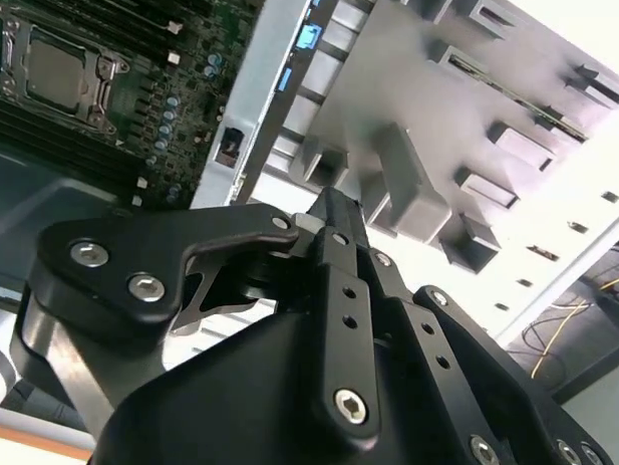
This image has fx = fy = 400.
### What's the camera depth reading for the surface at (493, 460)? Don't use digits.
seven centimetres

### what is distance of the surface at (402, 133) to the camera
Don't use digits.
thirty-three centimetres

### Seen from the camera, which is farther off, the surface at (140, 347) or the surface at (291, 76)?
the surface at (291, 76)

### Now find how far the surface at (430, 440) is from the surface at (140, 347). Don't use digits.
six centimetres

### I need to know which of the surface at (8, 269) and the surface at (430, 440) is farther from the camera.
the surface at (8, 269)

